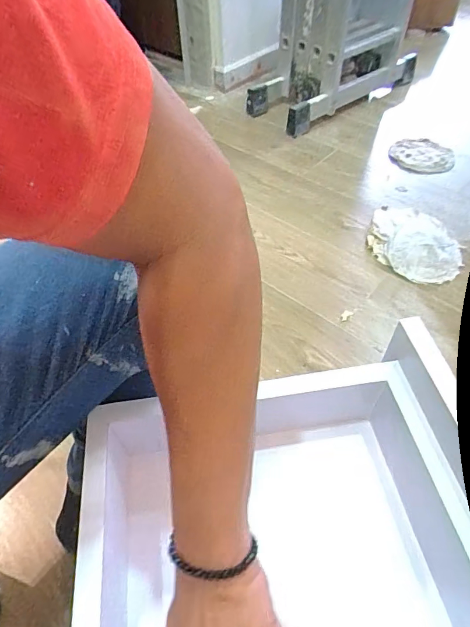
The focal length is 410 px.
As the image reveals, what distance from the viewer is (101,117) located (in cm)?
15.7

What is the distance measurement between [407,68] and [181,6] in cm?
85.1

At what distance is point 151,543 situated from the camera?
1.341 ft

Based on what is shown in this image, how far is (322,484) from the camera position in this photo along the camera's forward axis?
445 millimetres

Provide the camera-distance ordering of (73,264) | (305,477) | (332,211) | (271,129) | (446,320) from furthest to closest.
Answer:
(271,129) → (332,211) → (446,320) → (305,477) → (73,264)

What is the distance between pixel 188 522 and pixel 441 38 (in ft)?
7.712

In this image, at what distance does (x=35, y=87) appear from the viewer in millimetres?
137

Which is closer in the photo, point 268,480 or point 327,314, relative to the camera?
point 268,480

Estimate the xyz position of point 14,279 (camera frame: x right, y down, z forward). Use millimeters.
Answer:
(-176, -27, 327)

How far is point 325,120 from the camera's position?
1.363m

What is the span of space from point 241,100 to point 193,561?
1468 millimetres

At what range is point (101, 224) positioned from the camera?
0.180 meters

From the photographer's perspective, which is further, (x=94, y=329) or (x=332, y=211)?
(x=332, y=211)

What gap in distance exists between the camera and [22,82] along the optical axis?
133 millimetres

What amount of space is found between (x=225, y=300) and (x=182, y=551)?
18.4 cm

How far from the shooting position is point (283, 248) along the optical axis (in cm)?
101.3

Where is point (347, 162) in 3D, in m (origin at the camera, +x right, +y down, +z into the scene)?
(0.338, -0.454, 1.233)

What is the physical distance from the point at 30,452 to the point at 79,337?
11.2 cm

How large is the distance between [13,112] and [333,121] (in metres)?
1.428

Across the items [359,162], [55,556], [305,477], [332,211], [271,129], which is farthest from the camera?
[271,129]

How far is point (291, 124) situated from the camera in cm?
130.4

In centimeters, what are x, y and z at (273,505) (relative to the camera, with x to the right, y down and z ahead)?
(4.1, 20.6, 43.9)

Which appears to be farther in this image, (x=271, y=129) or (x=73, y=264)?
(x=271, y=129)
